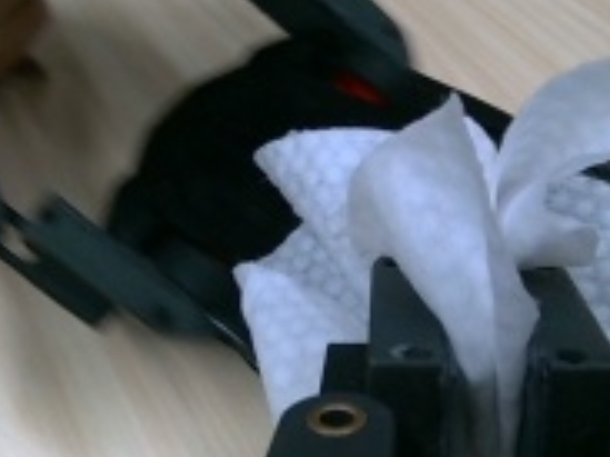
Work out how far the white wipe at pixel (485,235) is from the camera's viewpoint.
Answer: around 3.3 inches
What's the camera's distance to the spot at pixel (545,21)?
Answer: around 8.5 inches
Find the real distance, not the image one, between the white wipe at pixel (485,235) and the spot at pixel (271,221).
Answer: around 2.6 inches
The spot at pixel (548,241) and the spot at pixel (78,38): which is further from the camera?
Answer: the spot at pixel (78,38)
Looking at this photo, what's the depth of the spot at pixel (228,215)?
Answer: around 5.8 inches
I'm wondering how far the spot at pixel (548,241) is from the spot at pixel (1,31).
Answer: around 6.2 inches
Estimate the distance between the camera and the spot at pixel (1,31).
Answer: around 7.6 inches
